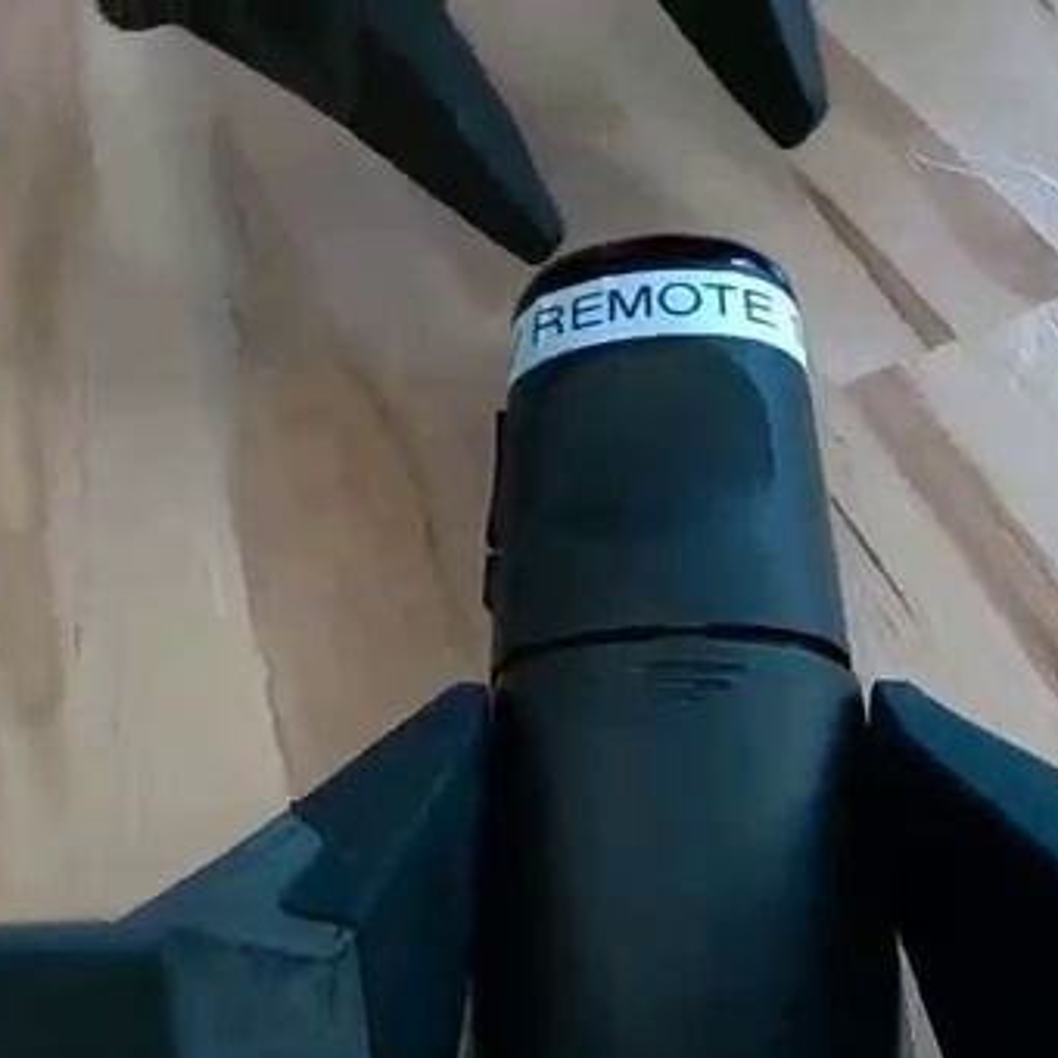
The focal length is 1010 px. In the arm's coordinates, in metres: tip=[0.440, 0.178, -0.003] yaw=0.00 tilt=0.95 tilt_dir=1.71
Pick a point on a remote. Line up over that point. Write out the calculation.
Remote: pixel (655, 561)
Going straight down, the gripper lands at: (708, 735)
Error right in the picture ≈ -0.004 m
Error up in the picture ≈ 0.013 m
Picture right, in the arm's axes = (cos(yaw), sin(yaw)) = (cos(0.00), sin(0.00)) = (1.000, 0.000)
Picture up, in the arm's axes = (-sin(yaw), cos(yaw)) = (0.000, 1.000)
Move = error right × picture right + error up × picture up = -0.004 × (1.000, 0.000) + 0.013 × (0.000, 1.000) = (-0.004, 0.013) m
Goal = tip + move = (0.440, 0.178) + (-0.004, 0.013) = (0.436, 0.191) m
Distance to move = √((-0.004)² + 0.013²) = 0.014 m
Lined up to begin with (within 0.02 m)? 0.014 < 0.02, so yes
